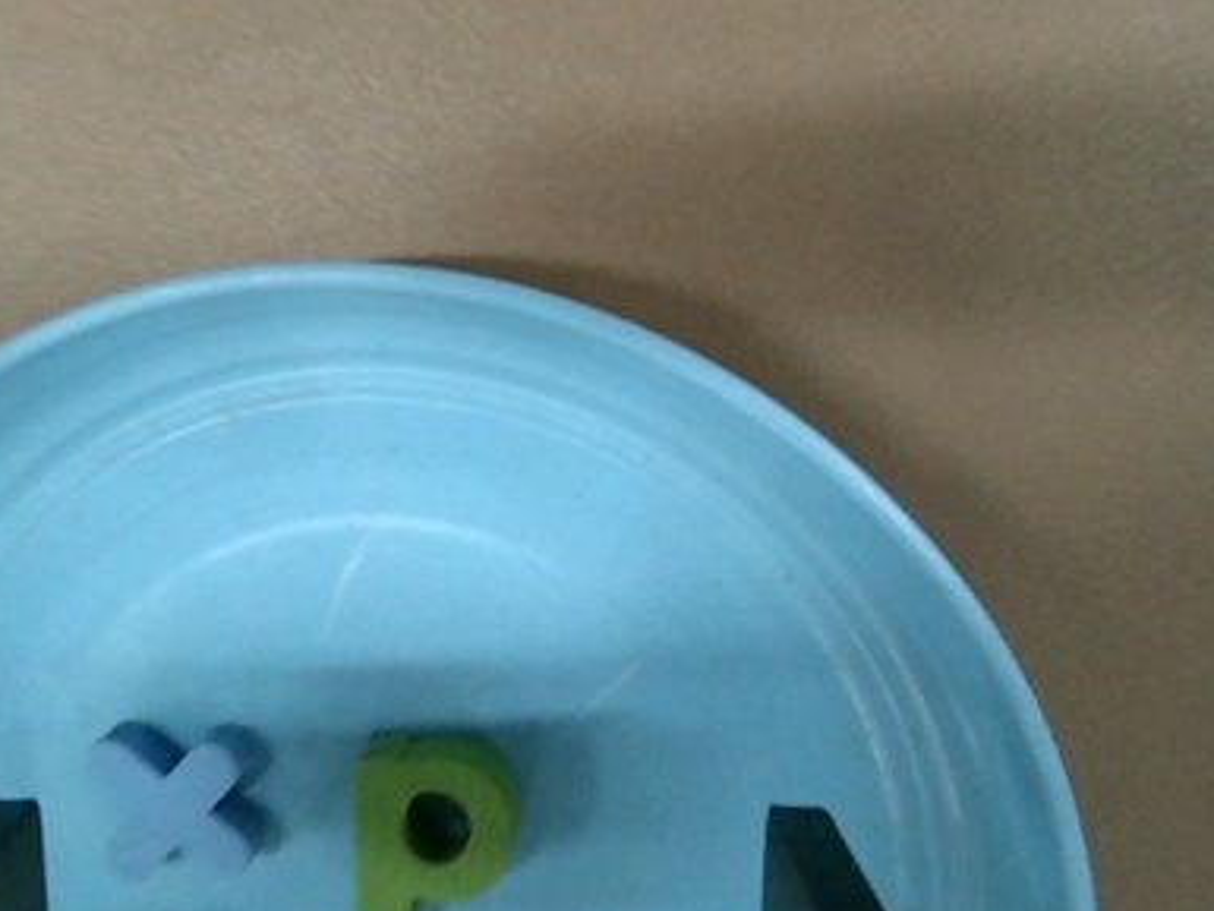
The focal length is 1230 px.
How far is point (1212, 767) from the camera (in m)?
0.18
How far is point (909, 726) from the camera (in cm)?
17.1
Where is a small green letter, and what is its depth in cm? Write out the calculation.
Position in the image: (439, 792)
Edges: (438, 736), (438, 899)
Size in pixels = 899 − 736 = 163 px
True size ≈ 2.4 cm
Depth = focal length × true size / size in pixels = 1230 × 2.4 / 163 = 18.1 cm
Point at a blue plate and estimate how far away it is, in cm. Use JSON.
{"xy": [313, 505], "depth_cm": 18.5}
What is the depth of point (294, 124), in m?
0.18
